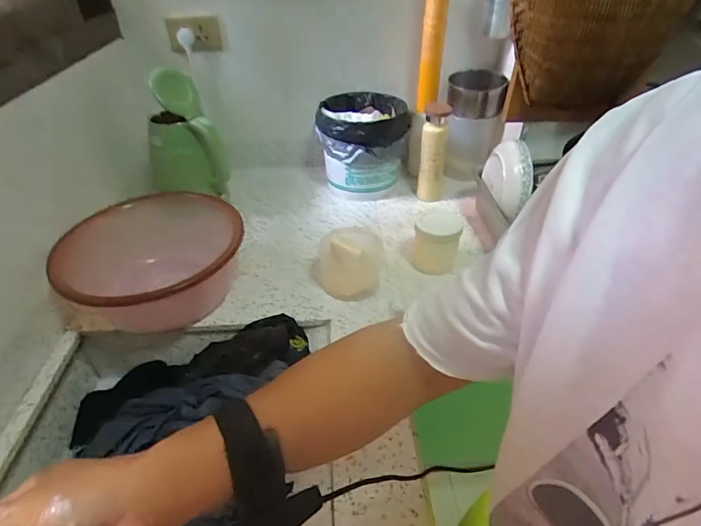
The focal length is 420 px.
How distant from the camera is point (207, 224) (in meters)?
0.801

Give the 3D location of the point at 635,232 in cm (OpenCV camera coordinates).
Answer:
(13.9, -1.5, 20.6)

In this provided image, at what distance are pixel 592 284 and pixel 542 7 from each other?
2.281 ft

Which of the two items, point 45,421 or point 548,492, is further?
point 45,421

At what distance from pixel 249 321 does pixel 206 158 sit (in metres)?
0.388

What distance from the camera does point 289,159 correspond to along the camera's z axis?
3.834ft

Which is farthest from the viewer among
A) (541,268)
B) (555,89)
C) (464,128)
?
(464,128)

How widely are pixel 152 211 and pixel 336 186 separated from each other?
0.416 metres

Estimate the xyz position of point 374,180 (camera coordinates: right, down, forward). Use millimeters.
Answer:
(56, -193, 990)

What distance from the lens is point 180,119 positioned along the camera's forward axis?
83.6 centimetres

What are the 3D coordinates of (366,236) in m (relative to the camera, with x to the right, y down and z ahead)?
(0.030, -0.051, 0.813)

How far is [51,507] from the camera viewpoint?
0.247 metres

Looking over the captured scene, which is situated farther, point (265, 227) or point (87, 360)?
point (265, 227)

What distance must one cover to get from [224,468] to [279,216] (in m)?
0.738

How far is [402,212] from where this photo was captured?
990 mm

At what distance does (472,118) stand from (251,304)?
0.679 m

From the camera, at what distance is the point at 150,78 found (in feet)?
2.606

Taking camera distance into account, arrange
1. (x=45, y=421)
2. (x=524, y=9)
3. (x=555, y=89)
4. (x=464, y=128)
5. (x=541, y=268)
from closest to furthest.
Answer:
1. (x=541, y=268)
2. (x=45, y=421)
3. (x=524, y=9)
4. (x=555, y=89)
5. (x=464, y=128)

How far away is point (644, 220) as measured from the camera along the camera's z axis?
0.667 feet

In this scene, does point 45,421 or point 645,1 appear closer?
point 45,421

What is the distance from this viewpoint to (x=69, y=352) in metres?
0.701

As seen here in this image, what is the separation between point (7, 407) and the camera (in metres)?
0.592

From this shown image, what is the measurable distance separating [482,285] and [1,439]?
0.658 meters
